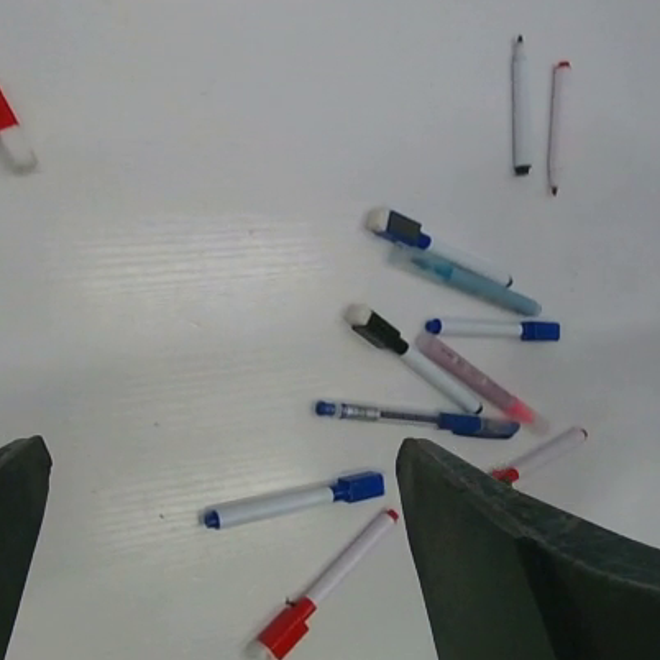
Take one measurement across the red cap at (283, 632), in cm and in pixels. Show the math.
Real size ≈ 3.3 cm
Edge pixels: (267, 649), (312, 604)
Size in the image = √((312 − 267)² + (649 − 604)²) = 64 px
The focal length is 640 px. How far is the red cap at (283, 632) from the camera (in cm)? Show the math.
Distance = focal length × real size ÷ size in the image = 640 × 3.3 ÷ 64 = 33.0 cm
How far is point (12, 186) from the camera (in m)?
0.277
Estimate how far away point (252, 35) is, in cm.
32.5
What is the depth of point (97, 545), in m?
0.298
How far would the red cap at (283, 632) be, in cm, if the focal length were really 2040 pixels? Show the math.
Distance = focal length × real size ÷ size in the image = 2040 × 3.3 ÷ 64 = 105.2 cm
